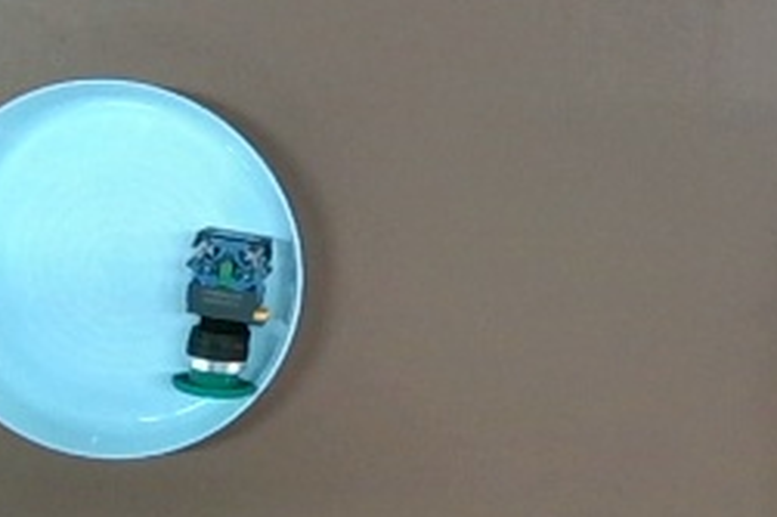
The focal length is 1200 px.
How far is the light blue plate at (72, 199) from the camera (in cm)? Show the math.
Physical size ≈ 18.2 cm
Edge pixels: (108, 82), (108, 456)
Apparent size = 456 - 82 = 374 px
Distance from the camera = focal length × physical size / apparent size = 1200 × 18.2 / 374 = 58.4 cm
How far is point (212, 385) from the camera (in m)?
0.571
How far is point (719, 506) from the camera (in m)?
0.609
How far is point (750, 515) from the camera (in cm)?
61.0
